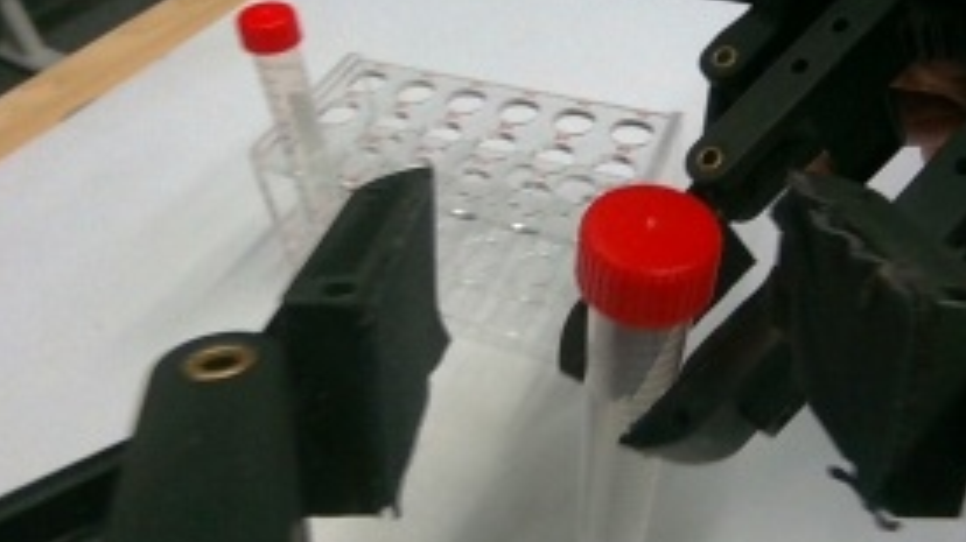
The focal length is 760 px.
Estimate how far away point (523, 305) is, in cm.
30.4
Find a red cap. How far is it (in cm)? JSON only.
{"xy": [649, 229], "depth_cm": 11.3}
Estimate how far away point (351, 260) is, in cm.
8.3
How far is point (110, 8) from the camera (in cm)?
185.6
